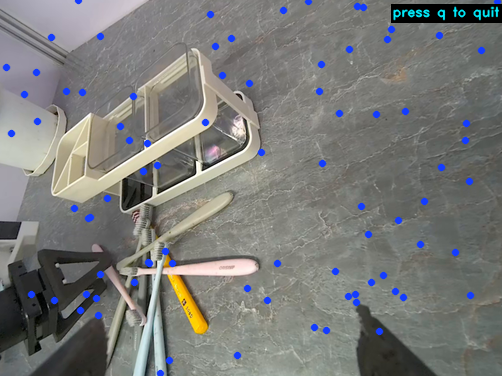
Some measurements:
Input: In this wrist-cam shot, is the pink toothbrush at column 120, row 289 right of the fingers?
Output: no
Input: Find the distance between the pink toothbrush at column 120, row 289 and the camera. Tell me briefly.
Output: About 37.3 centimetres from the camera.
